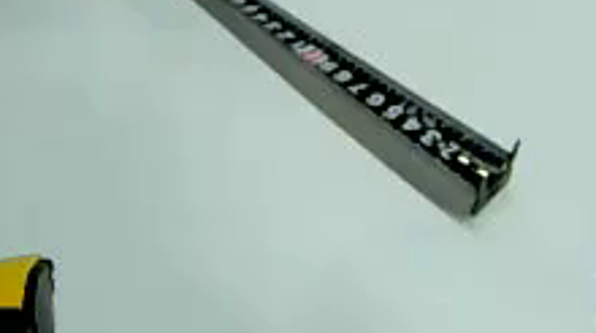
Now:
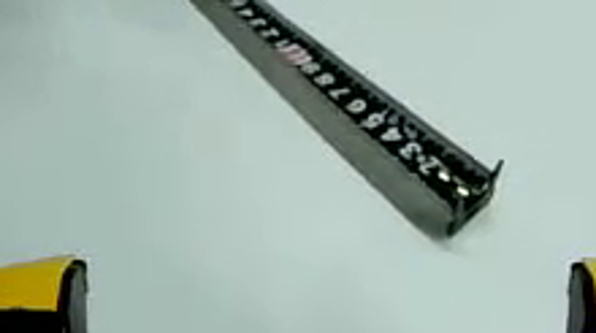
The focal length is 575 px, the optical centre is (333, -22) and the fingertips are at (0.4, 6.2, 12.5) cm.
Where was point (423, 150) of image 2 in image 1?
[443, 137]
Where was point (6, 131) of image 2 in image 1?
[28, 138]
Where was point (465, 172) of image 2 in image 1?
[484, 154]
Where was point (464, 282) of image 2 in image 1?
[480, 269]
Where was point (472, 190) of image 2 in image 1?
[492, 171]
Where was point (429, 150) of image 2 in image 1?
[448, 136]
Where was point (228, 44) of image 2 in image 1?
[244, 47]
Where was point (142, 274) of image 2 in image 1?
[140, 276]
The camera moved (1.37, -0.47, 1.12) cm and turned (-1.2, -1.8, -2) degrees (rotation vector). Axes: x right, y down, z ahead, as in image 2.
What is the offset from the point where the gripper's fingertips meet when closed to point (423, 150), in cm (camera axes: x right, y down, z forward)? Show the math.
In image 1: (443, 137)
Lens distortion: small
With the camera's turn undone = (443, 137) rotated by (1.2, 1.8, 2) degrees = (456, 129)
Shift in x = 456 - 423 = 33 px
Pixels from centre = 456 - 333 = 123 px
Depth = (focal length · move right - pixels from centre · move ahead) / shift = (575 · 1.37 - 123 · 1.12) / 33 = (787.75 - 137.76) / 33 = 649.99 / 33 = 19.7 cm
Right of the camera ≈ 3.2 cm
Down from the camera ≈ 6.1 cm
Offset = (right, down, depth) - fingertips = (3.2, 6.1, 19.7) - (0.4, 6.2, 12.5) = (2.8, -0.1, 7.2) cm
If I closed now, would that point be between the fingertips? no
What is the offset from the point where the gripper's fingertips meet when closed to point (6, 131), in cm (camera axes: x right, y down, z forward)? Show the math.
In image 1: (28, 138)
Lens distortion: too large to triangulate
Estimated depth ≈ 22.8 cm
Right of the camera ≈ -15.1 cm
Down from the camera ≈ 7.1 cm
Offset = (right, down, depth) - fingertips = (-15.1, 7.1, 22.8) - (0.4, 6.2, 12.5) = (-15.5, 0.9, 10.3) cm
If I closed now, would that point be between the fingertips? no
